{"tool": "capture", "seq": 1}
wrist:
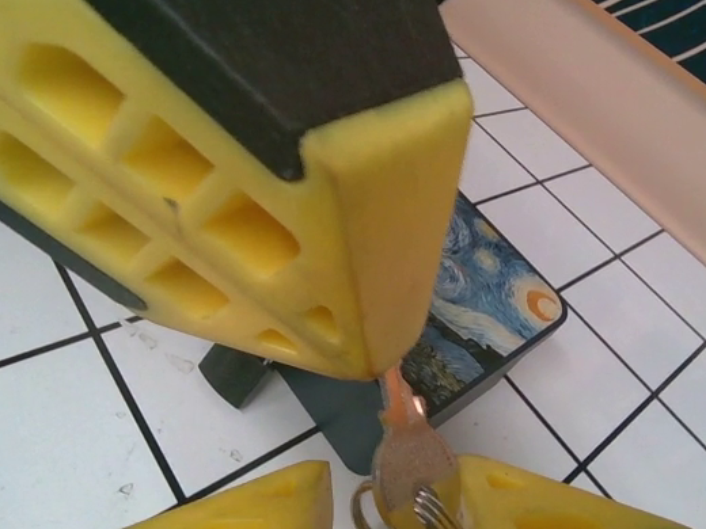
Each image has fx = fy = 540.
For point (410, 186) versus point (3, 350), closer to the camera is point (410, 186).
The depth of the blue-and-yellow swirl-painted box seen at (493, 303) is 10.4 inches.
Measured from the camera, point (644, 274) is 18.0 inches away.
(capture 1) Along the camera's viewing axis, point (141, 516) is 8.9 inches out.
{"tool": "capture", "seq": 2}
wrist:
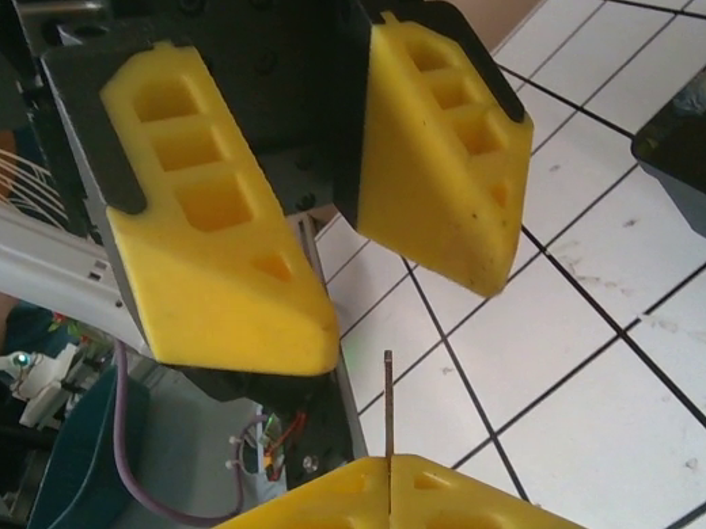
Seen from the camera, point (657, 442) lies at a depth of 10.0 inches.
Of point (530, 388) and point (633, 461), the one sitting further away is point (530, 388).
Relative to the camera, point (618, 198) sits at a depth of 14.2 inches.
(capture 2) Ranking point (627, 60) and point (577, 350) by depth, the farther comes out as point (627, 60).
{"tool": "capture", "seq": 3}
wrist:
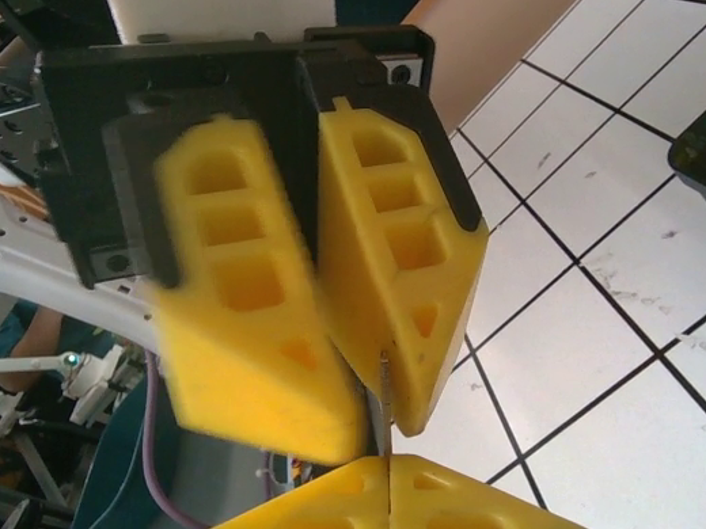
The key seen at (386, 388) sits 3.7 inches from the camera.
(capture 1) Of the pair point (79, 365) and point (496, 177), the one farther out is point (496, 177).
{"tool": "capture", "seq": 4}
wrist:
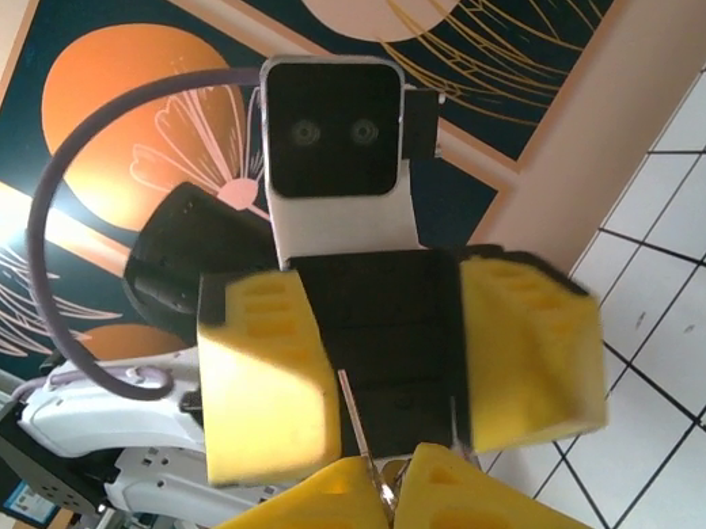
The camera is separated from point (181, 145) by 27.8 inches.
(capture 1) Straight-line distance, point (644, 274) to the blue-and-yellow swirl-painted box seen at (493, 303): 10.5 inches.
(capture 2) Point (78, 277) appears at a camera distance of 15.1 inches.
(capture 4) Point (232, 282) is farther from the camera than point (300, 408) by 1.9 inches.
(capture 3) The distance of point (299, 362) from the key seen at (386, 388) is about 0.7 inches.
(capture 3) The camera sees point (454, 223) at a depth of 4.1 inches.
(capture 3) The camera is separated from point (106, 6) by 6.7 inches.
